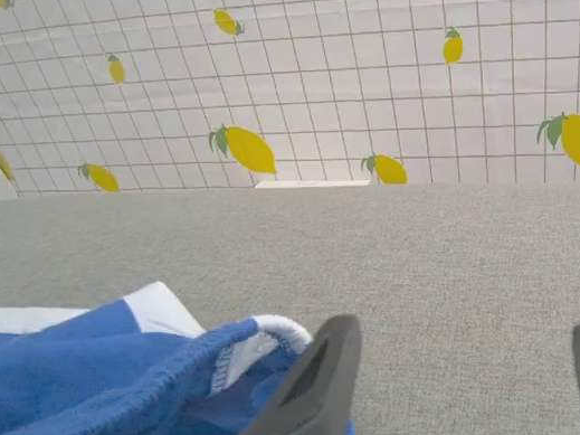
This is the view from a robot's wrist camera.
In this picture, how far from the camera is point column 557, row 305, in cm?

24.2 cm

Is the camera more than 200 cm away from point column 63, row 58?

no

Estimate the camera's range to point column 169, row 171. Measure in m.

1.158 m

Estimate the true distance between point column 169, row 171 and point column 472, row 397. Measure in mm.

1005 mm

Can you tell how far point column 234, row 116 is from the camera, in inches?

40.9 in

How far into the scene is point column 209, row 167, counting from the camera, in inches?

43.9 in

